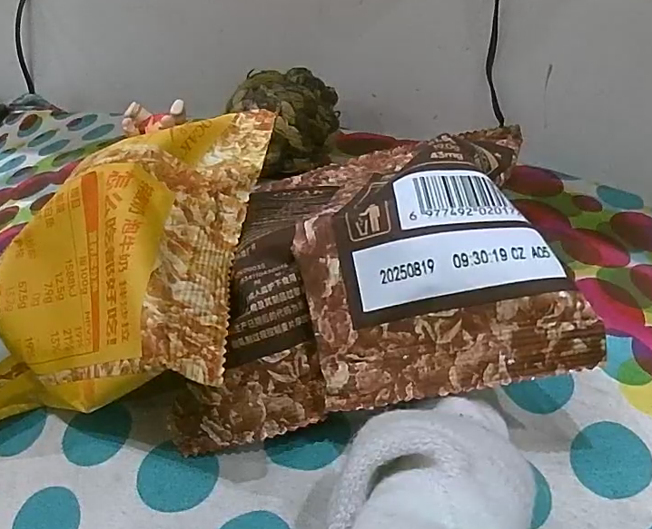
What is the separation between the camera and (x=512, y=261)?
0.122 m

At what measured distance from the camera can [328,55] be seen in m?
0.305

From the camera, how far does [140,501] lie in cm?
13.5

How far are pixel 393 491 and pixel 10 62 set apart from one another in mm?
527

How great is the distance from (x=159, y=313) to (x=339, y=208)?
5.1 cm

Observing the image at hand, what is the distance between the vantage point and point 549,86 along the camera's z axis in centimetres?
25.2

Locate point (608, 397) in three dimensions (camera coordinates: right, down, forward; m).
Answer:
(0.084, 0.037, 0.147)

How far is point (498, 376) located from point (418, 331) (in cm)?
2.1

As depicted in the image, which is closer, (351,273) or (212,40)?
(351,273)

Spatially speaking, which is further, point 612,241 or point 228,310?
point 612,241

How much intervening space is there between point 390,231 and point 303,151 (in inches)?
5.22

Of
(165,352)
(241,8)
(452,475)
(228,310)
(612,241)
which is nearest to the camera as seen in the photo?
(452,475)

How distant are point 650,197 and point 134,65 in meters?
0.343

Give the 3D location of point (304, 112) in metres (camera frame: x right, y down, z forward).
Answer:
(-0.011, -0.070, 0.251)

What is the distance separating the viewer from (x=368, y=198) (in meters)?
0.138

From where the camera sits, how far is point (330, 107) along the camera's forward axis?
0.854 ft

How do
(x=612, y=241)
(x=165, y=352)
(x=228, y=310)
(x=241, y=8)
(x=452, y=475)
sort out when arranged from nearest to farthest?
1. (x=452, y=475)
2. (x=165, y=352)
3. (x=228, y=310)
4. (x=612, y=241)
5. (x=241, y=8)

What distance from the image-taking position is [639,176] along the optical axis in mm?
249

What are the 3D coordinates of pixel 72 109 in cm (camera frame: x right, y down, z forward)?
(-21.6, -14.3, 43.3)

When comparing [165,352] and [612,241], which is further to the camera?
[612,241]

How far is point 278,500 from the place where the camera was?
0.131 meters

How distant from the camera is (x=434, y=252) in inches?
4.99
